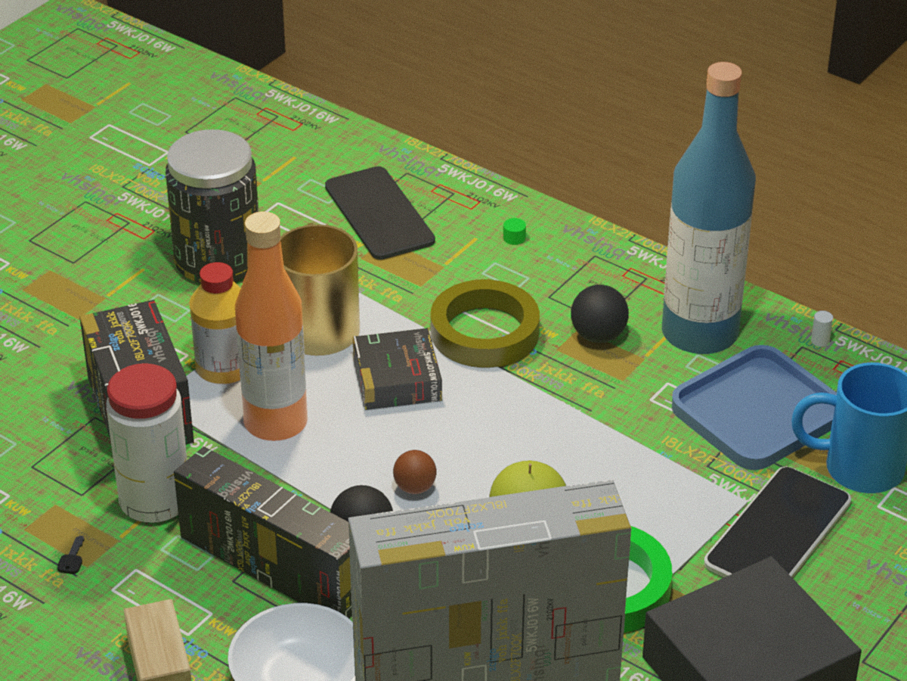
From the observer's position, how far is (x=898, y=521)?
1983mm

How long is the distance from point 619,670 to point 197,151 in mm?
760

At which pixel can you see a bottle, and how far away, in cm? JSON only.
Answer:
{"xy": [270, 337], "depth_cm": 197.9}

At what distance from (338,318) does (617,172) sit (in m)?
1.804

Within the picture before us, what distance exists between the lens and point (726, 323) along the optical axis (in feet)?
7.023

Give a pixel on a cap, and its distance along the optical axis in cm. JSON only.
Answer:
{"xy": [514, 231], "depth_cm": 227.8}

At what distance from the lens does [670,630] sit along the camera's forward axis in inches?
71.19

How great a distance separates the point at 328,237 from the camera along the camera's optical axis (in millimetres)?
2154

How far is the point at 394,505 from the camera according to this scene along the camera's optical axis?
6.546 feet

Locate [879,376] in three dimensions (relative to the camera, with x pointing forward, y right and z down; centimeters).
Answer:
(201.0, 38.5, 3.2)

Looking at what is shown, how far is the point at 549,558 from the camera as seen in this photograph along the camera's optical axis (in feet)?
5.211

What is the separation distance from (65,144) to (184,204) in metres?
0.307

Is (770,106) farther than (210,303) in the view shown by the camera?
Yes

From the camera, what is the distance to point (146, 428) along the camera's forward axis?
74.83 inches

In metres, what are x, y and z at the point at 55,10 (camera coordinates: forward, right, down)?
(2.633, -0.471, -0.391)

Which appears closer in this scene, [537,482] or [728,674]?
[728,674]

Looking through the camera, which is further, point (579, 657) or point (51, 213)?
point (51, 213)

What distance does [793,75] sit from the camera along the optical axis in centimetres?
410.3

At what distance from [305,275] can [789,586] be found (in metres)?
0.551
